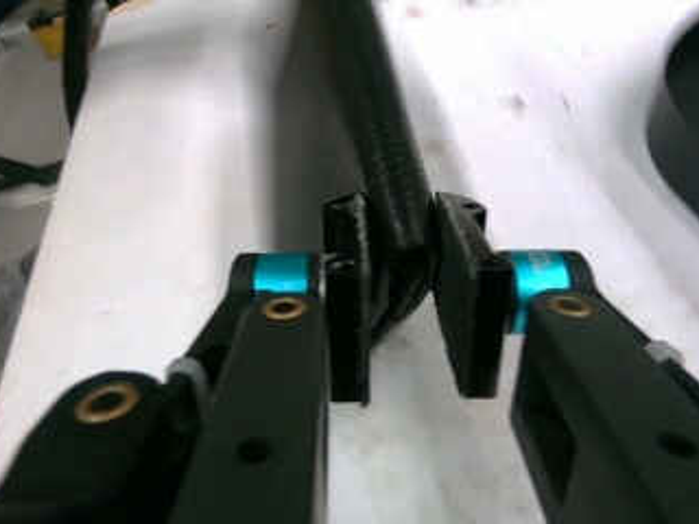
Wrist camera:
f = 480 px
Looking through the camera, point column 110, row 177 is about 0.278 m away.
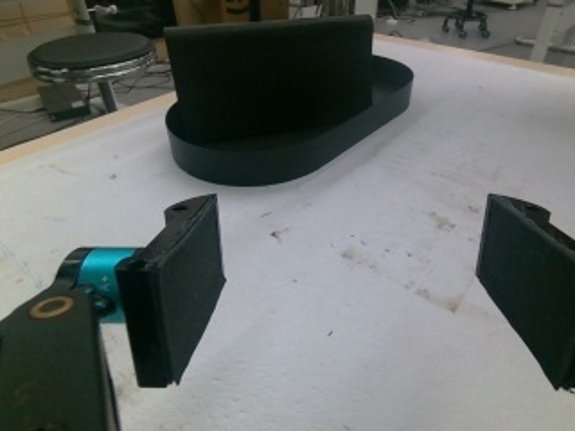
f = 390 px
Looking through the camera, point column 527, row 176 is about 0.308 m away.
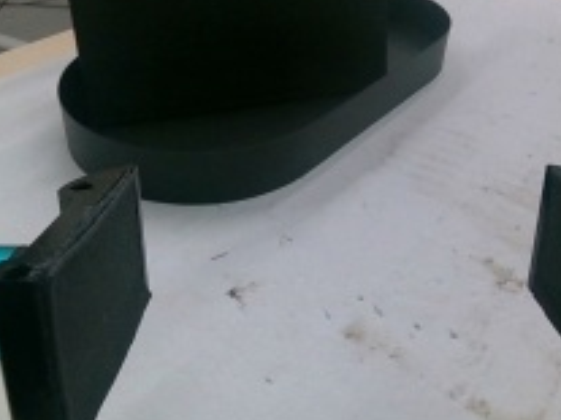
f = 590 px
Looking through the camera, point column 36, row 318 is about 0.071 m away.
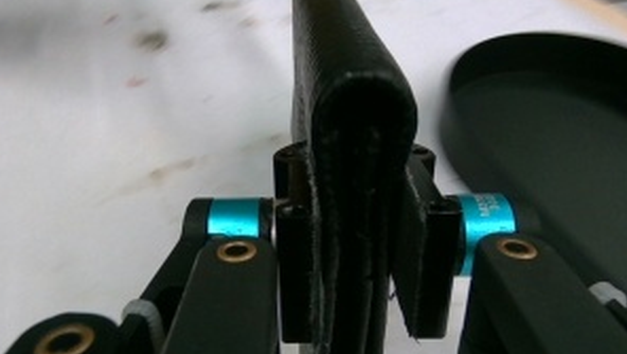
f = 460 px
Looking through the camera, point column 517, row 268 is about 0.070 m away.
